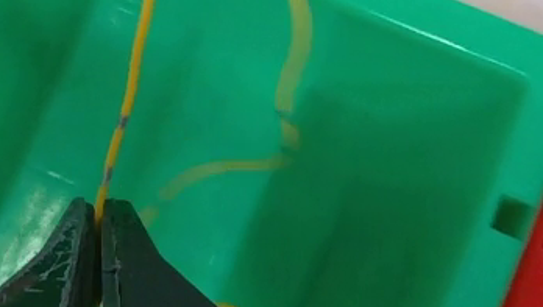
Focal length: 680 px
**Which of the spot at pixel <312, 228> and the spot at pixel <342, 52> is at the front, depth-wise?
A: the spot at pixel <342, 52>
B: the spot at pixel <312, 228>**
A

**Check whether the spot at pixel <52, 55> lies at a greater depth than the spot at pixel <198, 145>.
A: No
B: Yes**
A

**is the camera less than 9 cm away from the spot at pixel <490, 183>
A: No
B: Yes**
A

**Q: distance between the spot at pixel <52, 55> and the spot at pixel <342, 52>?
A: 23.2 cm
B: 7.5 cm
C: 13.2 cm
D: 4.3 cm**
B

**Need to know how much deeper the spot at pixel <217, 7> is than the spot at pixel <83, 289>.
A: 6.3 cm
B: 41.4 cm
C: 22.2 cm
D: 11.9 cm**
A

